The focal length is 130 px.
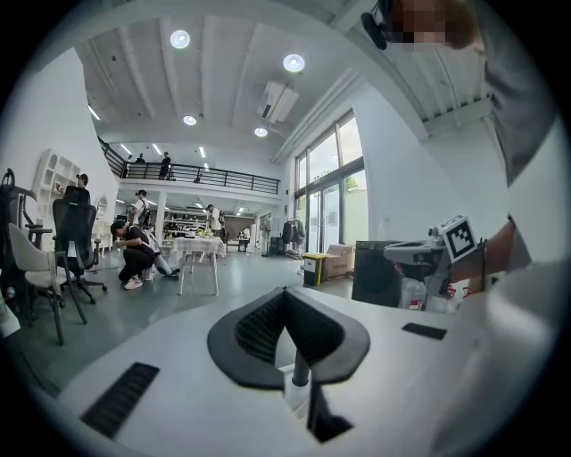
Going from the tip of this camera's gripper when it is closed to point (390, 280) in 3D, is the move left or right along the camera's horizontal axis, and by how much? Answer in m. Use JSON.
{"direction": "right", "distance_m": 1.188}

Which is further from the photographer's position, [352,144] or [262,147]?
[262,147]

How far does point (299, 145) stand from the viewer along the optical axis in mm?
4853

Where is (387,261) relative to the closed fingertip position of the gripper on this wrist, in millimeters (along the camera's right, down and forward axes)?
(1171, 374, 1141)

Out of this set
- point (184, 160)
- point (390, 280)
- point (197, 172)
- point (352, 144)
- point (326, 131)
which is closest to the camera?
point (390, 280)

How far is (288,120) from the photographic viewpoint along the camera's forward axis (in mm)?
4501

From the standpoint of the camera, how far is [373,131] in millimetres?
2101

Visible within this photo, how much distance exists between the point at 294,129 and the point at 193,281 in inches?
213.45

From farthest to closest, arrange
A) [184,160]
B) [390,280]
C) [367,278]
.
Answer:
[184,160] > [367,278] > [390,280]

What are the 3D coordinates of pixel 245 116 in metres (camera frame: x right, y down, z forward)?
(-1.523, -4.442, 4.625)

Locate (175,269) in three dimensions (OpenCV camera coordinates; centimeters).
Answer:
(-208.0, 89.8, 212.7)

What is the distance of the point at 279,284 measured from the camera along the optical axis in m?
2.217

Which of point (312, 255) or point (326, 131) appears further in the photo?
point (326, 131)

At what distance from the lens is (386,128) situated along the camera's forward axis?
1.826m

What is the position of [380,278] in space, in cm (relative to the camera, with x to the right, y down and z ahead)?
(113.9, 64.1, 129.3)

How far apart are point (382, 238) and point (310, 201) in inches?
115.12

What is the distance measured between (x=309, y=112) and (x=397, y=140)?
2961 millimetres

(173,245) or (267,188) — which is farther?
(267,188)

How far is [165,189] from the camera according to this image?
13.951 ft

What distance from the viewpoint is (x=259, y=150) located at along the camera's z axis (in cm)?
598.8

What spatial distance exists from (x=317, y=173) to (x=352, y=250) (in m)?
2.898

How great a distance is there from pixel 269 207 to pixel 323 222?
3.557m

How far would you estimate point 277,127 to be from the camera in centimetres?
482.8

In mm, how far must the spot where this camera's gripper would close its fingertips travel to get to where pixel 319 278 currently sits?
2444

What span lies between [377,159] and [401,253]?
2.746 meters

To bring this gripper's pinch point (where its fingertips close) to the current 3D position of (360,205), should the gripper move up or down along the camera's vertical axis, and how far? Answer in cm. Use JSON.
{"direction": "up", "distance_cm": 45.4}

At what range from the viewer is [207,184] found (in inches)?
193.04
